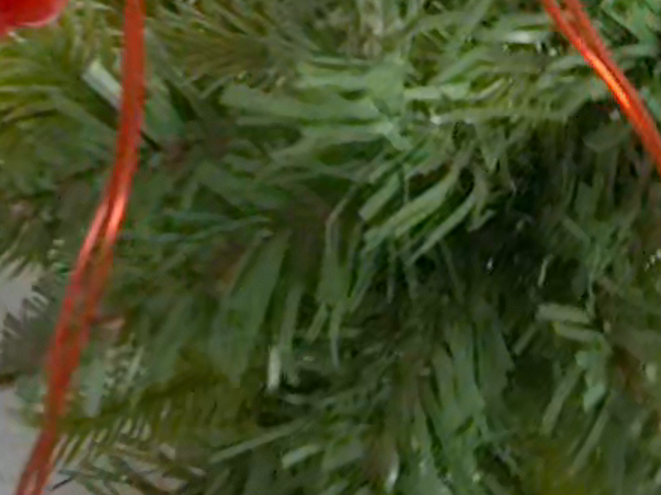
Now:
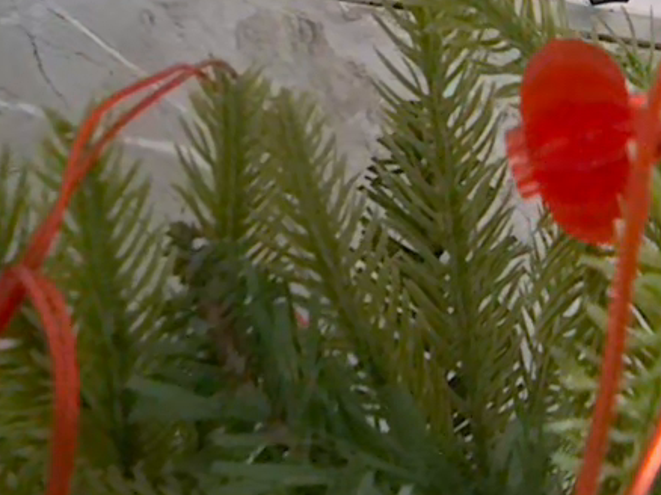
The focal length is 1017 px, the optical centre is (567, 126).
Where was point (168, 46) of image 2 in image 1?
out of view
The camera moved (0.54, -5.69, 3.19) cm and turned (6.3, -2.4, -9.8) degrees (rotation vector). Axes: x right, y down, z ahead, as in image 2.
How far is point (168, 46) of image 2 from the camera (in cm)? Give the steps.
Match in image 1: out of view, so can't triangulate
Depth ≈ 50.7 cm
